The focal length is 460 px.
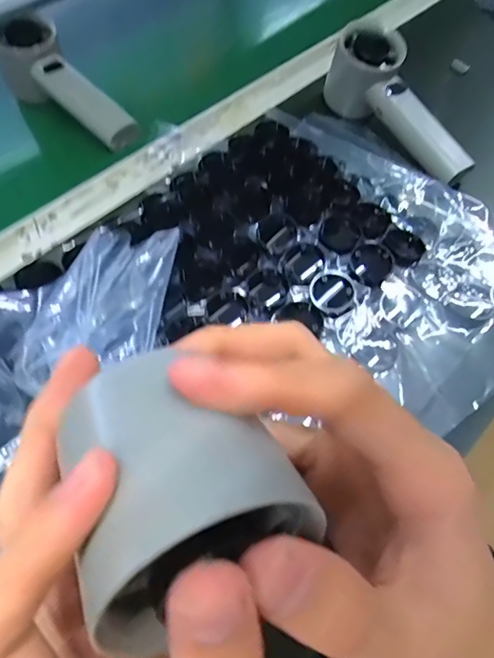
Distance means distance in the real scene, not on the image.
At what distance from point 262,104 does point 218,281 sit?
0.203 meters

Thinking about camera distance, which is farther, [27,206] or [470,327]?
[27,206]

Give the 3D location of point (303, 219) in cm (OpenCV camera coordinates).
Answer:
(4.3, -8.3, 35.3)

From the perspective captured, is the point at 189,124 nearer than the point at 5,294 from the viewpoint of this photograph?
No

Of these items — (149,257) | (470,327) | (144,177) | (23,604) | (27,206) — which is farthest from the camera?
(27,206)

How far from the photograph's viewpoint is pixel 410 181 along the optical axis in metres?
0.357

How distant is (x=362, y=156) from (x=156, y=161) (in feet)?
0.569

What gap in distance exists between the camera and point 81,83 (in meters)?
0.411

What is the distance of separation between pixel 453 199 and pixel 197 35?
992 millimetres

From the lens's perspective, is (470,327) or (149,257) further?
(470,327)

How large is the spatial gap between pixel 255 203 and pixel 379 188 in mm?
102

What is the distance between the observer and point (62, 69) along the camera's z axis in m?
0.415

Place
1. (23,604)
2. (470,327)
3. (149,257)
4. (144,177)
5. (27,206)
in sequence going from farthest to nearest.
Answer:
(27,206) → (144,177) → (470,327) → (149,257) → (23,604)

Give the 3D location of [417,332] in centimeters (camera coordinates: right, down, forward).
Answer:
(11.7, 0.2, 31.7)

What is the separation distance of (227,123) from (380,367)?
26.3 cm

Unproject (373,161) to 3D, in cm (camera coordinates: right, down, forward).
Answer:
(10.3, -13.7, 37.8)

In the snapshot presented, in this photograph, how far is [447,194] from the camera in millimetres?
356

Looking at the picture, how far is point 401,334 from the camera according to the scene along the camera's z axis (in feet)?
1.033

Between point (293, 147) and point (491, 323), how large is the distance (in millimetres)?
211

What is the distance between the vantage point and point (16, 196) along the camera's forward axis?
0.482m

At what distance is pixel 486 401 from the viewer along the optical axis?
0.974 feet

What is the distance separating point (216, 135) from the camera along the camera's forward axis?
41.2 cm

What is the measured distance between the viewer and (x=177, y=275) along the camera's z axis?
0.321 meters
